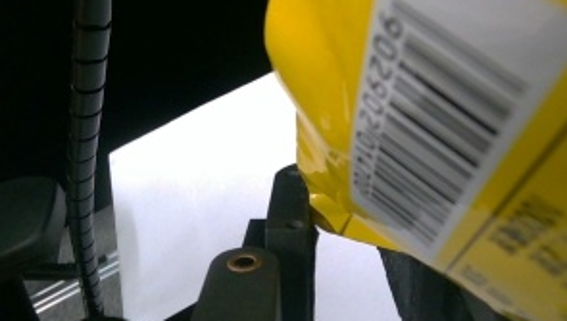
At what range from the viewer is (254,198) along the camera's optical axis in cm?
30.8

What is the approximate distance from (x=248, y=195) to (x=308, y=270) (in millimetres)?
211

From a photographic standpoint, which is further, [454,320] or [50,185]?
[50,185]

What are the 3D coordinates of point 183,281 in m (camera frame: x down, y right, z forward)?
(0.080, -0.065, 0.276)

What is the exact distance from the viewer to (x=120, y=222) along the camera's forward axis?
1.127ft

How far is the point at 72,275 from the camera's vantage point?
1.266 m

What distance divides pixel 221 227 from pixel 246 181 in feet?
0.142

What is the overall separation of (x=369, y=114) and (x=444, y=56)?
29 millimetres

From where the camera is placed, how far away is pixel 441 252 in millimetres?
76

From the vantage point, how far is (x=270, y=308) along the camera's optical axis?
0.264 feet

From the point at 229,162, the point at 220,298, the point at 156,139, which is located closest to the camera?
the point at 220,298

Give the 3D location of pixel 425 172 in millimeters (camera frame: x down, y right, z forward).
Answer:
(2, 23, 67)

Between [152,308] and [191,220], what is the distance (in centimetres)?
7.0

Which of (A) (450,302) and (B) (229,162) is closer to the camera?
(A) (450,302)

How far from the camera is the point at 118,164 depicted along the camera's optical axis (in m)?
0.404

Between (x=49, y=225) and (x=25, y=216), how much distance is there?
0.018 m

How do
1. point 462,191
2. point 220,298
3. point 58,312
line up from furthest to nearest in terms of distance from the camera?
point 58,312 > point 220,298 > point 462,191

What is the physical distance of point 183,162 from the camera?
1.219 feet

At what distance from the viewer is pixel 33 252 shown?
262 millimetres

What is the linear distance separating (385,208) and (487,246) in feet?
0.075

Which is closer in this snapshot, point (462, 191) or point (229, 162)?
point (462, 191)

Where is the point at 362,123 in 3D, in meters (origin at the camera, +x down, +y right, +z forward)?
(-0.006, 0.014, 0.074)

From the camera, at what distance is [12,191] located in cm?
30.3
